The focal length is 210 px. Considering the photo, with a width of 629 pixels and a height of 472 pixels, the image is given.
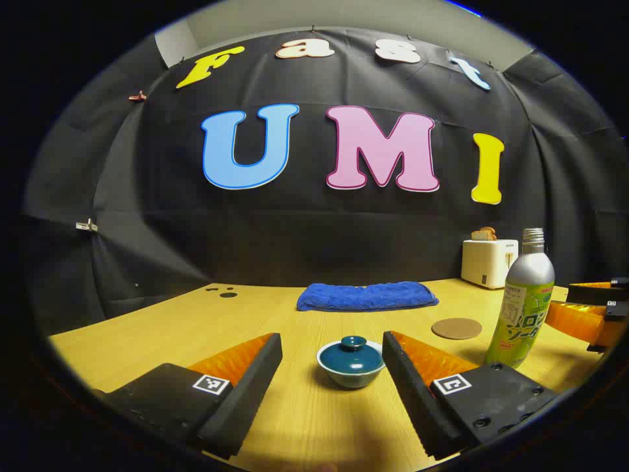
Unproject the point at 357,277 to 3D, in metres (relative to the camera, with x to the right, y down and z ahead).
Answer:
(0.143, 0.159, 0.678)

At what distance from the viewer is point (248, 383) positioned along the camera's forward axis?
2.81 inches

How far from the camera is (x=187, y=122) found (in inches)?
21.90

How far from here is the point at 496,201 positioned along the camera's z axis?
0.559 meters

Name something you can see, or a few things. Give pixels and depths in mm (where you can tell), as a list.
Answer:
- white toaster (489, 262): 472 mm
- pale wooden desk (130, 331)
- teacup (350, 366): 155 mm
- round brown coaster (457, 328): 272 mm
- water bottle (521, 308)
- folded blue cloth (367, 295): 506 mm

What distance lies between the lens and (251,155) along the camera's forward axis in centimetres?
58.8

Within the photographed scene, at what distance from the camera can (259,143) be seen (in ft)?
1.907

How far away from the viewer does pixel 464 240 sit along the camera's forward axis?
0.633 metres

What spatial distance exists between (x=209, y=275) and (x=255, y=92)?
0.769 m

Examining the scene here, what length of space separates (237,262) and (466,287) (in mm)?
779

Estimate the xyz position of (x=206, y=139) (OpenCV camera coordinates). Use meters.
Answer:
(-0.367, -0.365, 0.566)

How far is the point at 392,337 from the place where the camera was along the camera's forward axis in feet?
0.404

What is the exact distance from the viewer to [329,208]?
0.632 meters

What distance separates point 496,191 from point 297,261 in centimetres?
79.6

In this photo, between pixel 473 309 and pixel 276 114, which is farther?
pixel 276 114

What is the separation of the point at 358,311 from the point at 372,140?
1.836 feet

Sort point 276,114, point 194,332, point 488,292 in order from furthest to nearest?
point 276,114 → point 488,292 → point 194,332

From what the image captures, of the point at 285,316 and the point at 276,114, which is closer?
the point at 285,316
